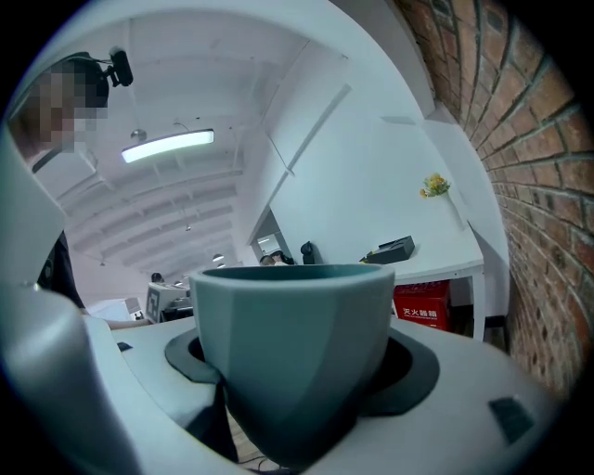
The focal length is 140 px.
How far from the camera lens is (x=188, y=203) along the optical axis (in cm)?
321.7

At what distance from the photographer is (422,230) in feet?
2.80

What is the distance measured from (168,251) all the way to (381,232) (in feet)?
19.37

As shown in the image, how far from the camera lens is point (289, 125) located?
4.699 feet

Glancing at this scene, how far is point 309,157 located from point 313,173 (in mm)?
190

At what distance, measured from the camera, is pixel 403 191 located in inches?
34.81

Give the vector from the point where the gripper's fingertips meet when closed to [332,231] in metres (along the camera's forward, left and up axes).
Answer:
(1.539, -0.427, 0.140)

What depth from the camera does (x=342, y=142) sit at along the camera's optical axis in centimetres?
110.8

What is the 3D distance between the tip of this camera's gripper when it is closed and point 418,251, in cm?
88.5

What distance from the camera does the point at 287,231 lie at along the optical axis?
252.0 centimetres

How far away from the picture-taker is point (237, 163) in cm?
278.1

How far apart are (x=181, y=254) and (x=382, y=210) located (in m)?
5.77

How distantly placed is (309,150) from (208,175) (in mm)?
2420

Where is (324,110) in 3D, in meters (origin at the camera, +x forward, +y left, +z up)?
(1.031, -0.250, 1.199)

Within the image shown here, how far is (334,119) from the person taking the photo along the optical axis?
104.9 centimetres

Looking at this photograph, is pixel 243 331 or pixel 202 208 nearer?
pixel 243 331

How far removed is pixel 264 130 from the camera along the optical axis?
1810 millimetres

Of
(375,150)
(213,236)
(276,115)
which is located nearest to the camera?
(375,150)

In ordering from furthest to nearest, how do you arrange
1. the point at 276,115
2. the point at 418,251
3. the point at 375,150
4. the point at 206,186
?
the point at 206,186, the point at 276,115, the point at 375,150, the point at 418,251

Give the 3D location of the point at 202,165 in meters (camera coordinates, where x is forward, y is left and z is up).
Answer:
(2.428, 1.997, 1.545)

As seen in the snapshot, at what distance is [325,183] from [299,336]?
5.181ft

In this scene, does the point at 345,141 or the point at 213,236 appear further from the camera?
the point at 213,236

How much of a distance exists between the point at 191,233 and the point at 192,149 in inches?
121.64

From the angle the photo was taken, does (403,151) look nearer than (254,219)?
Yes

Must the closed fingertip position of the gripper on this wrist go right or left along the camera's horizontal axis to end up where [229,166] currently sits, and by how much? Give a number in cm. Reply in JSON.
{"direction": "left", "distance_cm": 151.2}

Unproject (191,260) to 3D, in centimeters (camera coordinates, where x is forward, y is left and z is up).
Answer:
(431.9, 381.1, -77.3)

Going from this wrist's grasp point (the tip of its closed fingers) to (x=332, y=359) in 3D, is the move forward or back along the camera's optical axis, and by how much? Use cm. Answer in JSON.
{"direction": "back", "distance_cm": 5.6}
